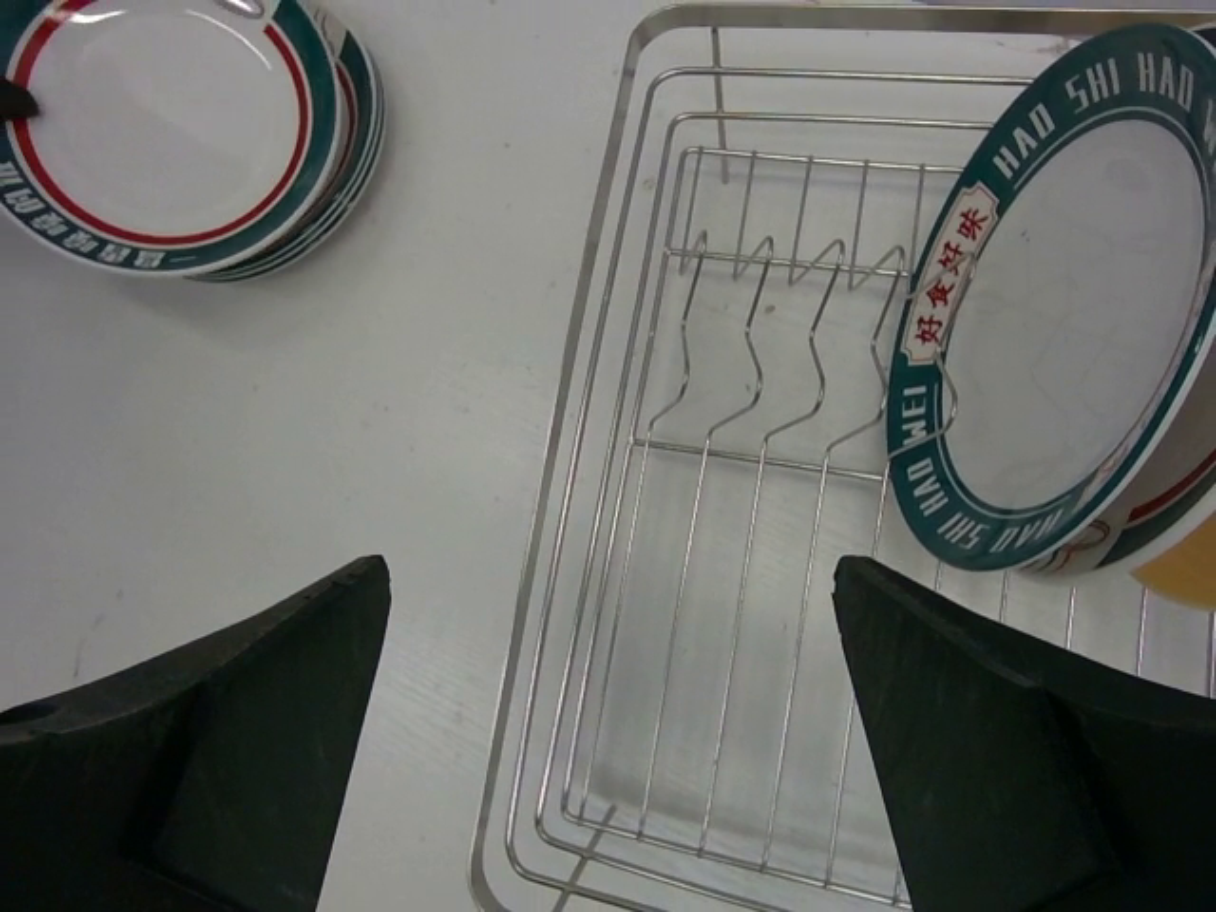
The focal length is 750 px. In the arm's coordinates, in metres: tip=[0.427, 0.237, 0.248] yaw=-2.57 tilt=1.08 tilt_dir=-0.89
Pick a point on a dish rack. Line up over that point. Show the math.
Dish rack: at (681, 759)
Where the gripper would land: (707, 613)
Offset right in the picture ≈ -0.016 m
Offset up in the picture ≈ -0.073 m
Picture right, in the arm's axes = (cos(yaw), sin(yaw)) = (cos(-2.57), sin(-2.57)) = (-0.841, -0.541)
Picture up, in the arm's axes = (-sin(yaw), cos(yaw)) = (0.541, -0.841)
Move = offset right × picture right + offset up × picture up = -0.016 × (-0.841, -0.541) + (-0.073) × (0.541, -0.841) = (-0.026, 0.070) m
Target = tip + move = (0.427, 0.237) + (-0.026, 0.070) = (0.401, 0.307) m
Length of the move = √((-0.026)² + 0.070²) = 0.075 m
Lined up already (within 0.02 m)? 0.075 ≥ 0.02, so no
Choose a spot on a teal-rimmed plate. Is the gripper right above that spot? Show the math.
Teal-rimmed plate: at (1074, 341)
Where the gripper would land: (707, 613)
Offset right in the picture ≈ 0.146 m
Offset up in the picture ≈ 0.092 m
Picture right, in the arm's axes = (cos(yaw), sin(yaw)) = (cos(-2.57), sin(-2.57)) = (-0.841, -0.541)
Picture up, in the arm's axes = (-sin(yaw), cos(yaw)) = (0.541, -0.841)
Move = offset right × picture right + offset up × picture up = 0.146 × (-0.841, -0.541) + 0.092 × (0.541, -0.841) = (-0.073, -0.156) m
Target = tip + move = (0.427, 0.237) + (-0.073, -0.156) = (0.354, 0.081) m
Length of the move = √((-0.073)² + (-0.156)²) = 0.172 m
Lined up (within 0.02 m)? 0.172 ≥ 0.02, so no
